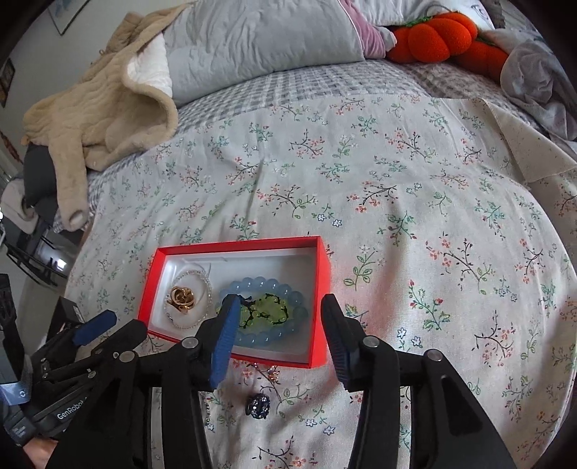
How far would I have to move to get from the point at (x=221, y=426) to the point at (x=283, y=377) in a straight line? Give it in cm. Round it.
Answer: 9 centimetres
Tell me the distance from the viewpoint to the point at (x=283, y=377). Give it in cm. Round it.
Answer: 17 centimetres
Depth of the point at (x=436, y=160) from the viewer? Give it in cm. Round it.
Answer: 25 centimetres
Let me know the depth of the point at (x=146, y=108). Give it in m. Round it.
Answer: 0.52 metres
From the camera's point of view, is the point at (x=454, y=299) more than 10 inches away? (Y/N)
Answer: N
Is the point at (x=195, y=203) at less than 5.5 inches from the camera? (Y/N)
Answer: N
